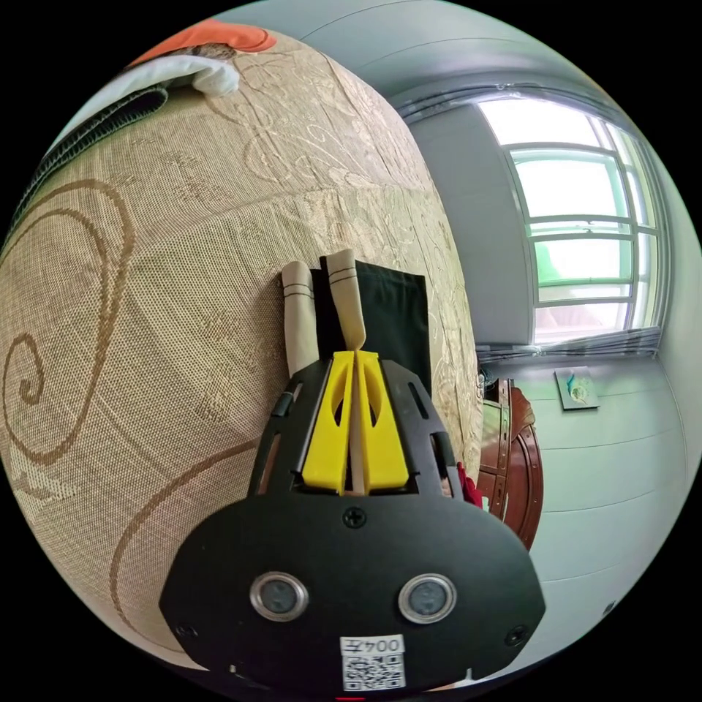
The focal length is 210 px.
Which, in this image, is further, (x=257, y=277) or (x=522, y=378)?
(x=522, y=378)

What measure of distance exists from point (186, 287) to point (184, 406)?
0.079m

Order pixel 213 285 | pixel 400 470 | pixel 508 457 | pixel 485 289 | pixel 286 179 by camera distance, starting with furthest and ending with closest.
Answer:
pixel 485 289 → pixel 508 457 → pixel 286 179 → pixel 213 285 → pixel 400 470

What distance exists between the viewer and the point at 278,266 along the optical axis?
16.9 centimetres

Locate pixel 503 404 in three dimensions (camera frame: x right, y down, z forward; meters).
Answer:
(1.511, 0.470, 1.721)

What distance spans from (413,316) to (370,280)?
5.07 inches

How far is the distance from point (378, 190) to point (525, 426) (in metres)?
2.383

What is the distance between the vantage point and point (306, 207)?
18.5 cm

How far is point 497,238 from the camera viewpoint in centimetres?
152.8

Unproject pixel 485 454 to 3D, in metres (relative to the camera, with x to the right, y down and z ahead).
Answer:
(1.216, 0.888, 1.550)

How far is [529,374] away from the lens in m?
2.011

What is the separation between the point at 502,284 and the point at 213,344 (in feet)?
8.146

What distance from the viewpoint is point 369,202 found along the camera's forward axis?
0.292 meters

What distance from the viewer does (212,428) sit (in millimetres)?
122

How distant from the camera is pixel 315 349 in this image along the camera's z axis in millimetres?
171

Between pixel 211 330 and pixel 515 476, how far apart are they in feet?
7.302

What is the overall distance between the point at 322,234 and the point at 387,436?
0.734 feet

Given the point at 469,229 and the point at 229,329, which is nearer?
the point at 229,329

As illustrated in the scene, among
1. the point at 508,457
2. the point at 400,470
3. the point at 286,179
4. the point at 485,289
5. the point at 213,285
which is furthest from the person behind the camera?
the point at 485,289

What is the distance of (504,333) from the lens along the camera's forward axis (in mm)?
2059

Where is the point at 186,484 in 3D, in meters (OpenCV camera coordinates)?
(-0.117, 0.088, 0.099)

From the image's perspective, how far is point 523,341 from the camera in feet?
6.691
